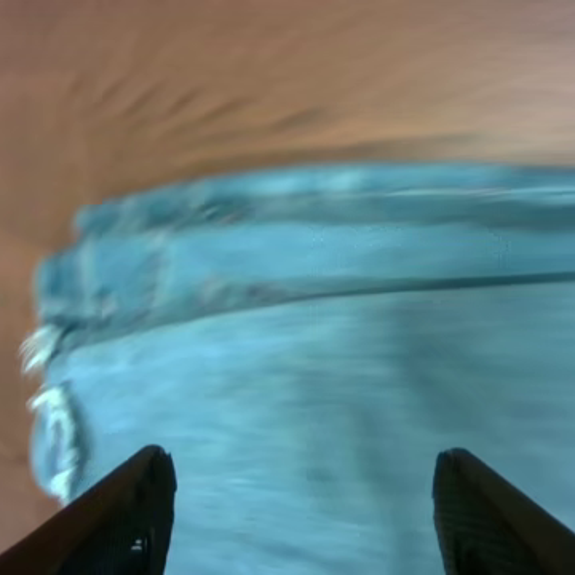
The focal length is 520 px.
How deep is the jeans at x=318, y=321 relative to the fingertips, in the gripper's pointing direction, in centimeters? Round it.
14 cm.
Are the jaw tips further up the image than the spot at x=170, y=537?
Yes.
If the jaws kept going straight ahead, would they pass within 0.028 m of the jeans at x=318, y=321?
No.
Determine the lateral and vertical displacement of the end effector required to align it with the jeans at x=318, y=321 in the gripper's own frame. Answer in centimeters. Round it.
1 cm to the right, then 5 cm down.
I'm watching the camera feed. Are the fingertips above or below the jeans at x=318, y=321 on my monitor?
Below.
